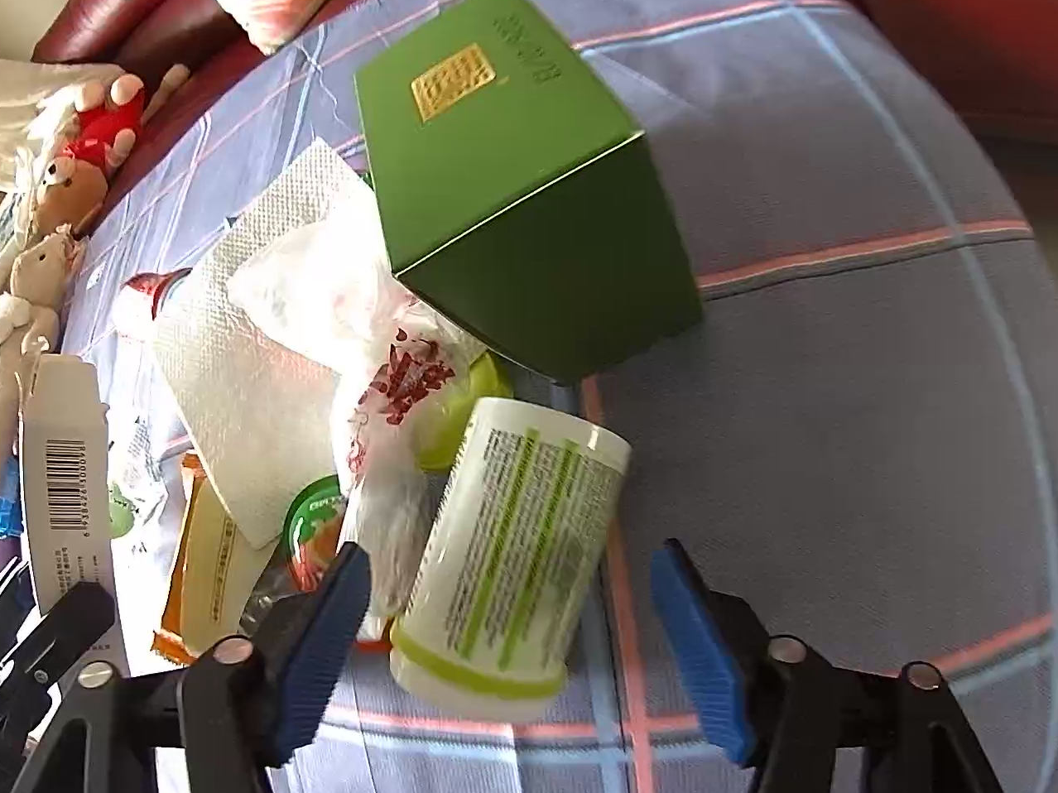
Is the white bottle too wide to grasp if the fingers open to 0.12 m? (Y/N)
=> N
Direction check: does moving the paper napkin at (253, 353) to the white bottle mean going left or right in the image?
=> right
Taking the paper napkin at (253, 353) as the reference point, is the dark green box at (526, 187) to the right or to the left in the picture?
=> right
